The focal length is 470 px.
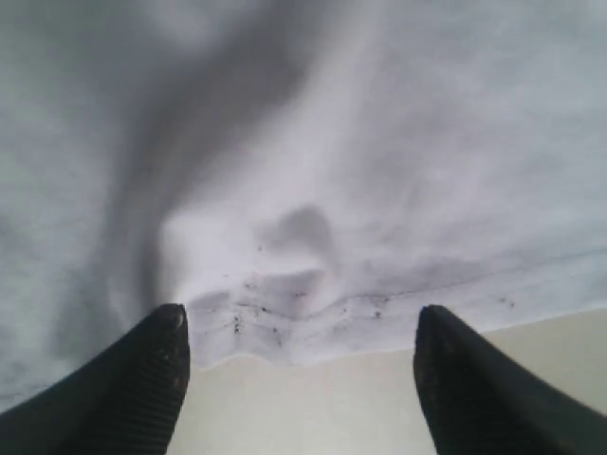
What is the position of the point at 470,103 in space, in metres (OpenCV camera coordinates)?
(0.048, -0.030, 0.134)

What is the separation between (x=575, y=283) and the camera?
156 millimetres

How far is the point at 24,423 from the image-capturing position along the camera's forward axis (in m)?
0.067

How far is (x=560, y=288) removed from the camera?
0.512 feet

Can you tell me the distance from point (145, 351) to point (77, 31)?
79 mm

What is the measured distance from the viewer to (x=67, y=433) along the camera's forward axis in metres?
0.064

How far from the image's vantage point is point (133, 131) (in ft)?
0.421

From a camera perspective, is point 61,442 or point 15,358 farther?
point 15,358

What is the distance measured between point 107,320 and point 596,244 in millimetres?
158

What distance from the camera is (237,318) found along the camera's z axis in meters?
0.150

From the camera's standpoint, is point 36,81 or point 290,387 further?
point 290,387

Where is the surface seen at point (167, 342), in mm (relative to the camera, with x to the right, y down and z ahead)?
(-29, 28, 100)

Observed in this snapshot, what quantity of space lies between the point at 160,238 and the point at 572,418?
108mm

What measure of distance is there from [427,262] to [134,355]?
95 mm

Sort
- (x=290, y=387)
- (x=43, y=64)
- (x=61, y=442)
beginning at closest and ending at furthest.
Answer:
1. (x=61, y=442)
2. (x=43, y=64)
3. (x=290, y=387)

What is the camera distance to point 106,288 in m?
0.144

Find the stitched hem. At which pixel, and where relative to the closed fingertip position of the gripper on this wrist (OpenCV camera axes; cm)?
(379, 314), offset (2.6, 0.2, 3.4)

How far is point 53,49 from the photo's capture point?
11.6 cm
